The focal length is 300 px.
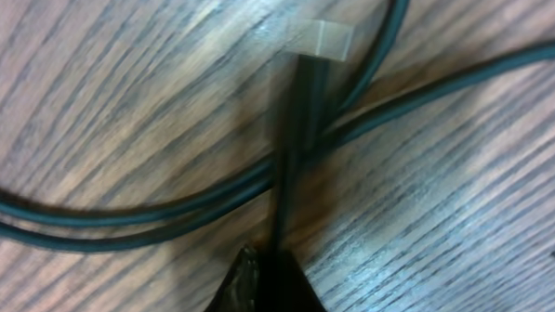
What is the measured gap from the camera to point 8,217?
103 millimetres

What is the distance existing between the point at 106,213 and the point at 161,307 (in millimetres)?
41

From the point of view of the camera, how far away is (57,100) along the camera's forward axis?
91mm

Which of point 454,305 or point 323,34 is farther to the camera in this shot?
point 454,305

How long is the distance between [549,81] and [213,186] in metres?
0.098

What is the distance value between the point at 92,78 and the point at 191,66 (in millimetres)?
31

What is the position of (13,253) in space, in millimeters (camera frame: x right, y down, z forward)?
(-95, 35, 107)

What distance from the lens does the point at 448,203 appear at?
9.2 centimetres

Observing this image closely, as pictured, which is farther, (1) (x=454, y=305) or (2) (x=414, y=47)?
(1) (x=454, y=305)

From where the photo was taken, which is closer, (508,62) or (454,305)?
(508,62)

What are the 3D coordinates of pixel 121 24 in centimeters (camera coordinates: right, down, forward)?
(-4.4, -3.7, 8.4)

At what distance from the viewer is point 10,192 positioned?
0.327 ft

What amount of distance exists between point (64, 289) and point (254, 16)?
0.117 meters

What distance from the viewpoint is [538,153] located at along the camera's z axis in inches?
3.37

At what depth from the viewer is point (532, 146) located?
8.5 centimetres

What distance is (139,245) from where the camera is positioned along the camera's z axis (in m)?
0.100

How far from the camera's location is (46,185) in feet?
0.322

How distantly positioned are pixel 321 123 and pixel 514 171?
0.191 ft

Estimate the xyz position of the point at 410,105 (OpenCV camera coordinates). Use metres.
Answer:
(0.036, -0.014, 0.082)

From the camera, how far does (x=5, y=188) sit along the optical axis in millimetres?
100

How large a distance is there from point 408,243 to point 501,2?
71mm
